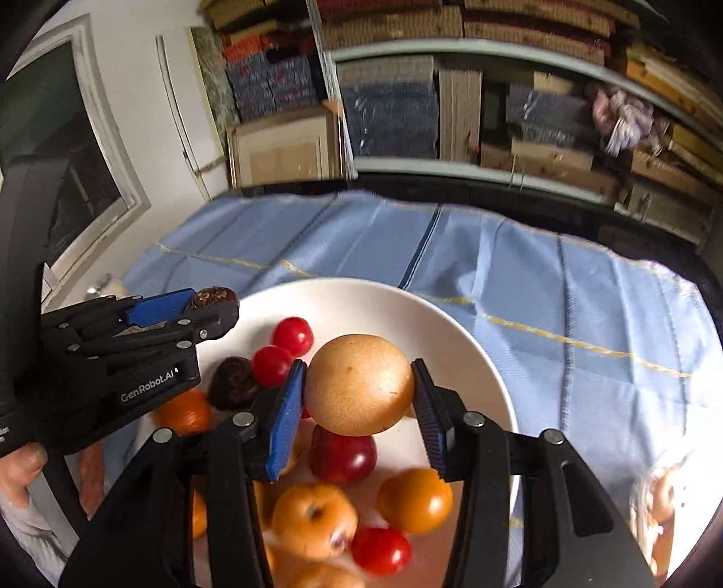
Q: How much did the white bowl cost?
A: I can't tell the bowl's price from a photo.
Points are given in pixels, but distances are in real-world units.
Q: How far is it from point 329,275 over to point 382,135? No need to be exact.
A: ~1001 mm.
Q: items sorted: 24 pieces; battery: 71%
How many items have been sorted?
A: 24 pieces
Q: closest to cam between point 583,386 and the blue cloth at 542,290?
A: Point 583,386.
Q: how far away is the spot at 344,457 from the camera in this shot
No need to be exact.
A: ~123 mm.
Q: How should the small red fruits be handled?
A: Grip gently to avoid squashing them
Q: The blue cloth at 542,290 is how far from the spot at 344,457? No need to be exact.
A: ~229 mm.
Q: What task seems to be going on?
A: Picking up or placing fruit with grippers
